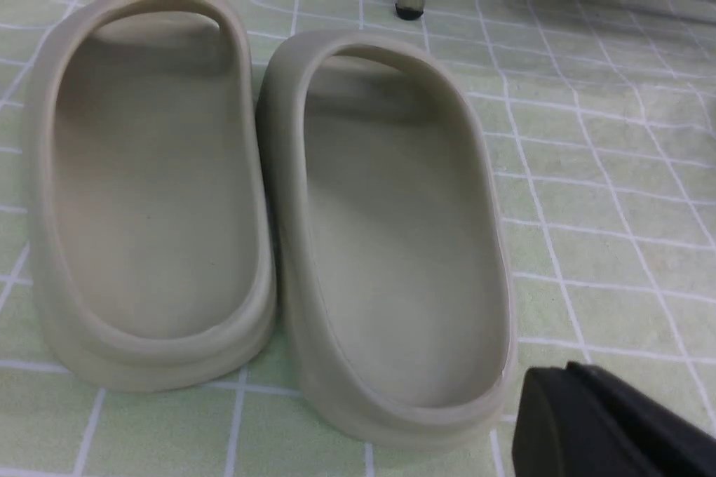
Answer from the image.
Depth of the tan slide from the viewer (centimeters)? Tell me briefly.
In this image, the depth of the tan slide is roughly 27.9cm.

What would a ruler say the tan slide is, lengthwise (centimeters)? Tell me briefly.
End to end, the tan slide spans about 16.6cm.

